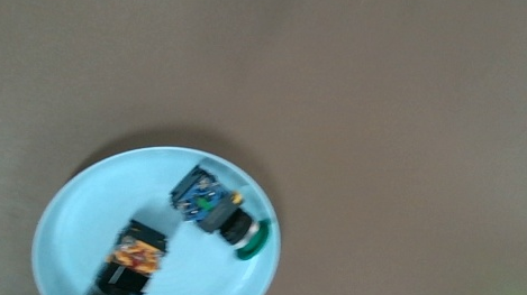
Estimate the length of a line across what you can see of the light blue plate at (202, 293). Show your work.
Actual size ~ 18.5 cm
Edges: (33, 250), (279, 250)
Size in pixels = 279 - 33 = 246 px
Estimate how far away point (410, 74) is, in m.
0.361
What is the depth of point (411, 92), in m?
0.368
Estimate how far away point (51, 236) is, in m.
0.322
